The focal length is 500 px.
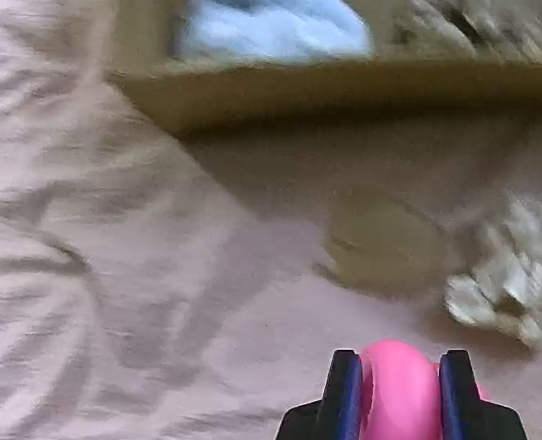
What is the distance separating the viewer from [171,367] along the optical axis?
0.634ft

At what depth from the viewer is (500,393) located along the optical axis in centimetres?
17.3

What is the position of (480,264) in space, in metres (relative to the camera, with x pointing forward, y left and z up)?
(0.180, -0.080, -0.017)

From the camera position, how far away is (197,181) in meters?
0.216

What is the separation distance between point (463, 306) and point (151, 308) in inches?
4.83

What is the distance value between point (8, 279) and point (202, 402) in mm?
110

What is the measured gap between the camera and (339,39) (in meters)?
0.185

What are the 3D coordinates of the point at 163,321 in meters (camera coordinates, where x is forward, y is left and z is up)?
(0.197, 0.044, -0.040)

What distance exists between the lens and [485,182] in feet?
0.694

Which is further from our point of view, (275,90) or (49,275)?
(49,275)

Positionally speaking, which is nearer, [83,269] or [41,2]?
[83,269]

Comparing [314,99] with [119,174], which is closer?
[314,99]

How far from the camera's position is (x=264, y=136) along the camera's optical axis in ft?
0.731

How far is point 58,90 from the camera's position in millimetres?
259

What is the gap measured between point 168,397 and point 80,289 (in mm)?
59

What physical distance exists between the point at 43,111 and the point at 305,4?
15.2 cm

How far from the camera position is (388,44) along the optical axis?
23.7cm

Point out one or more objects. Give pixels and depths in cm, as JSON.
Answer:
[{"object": "grey-beige scrunchie", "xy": [471, 27], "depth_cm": 22.8}, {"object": "pink squishy toy", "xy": [396, 436], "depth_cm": 10.3}, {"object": "cream scrunchie", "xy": [504, 282], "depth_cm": 16.9}, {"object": "pink bedspread", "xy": [40, 249], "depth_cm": 21.5}]
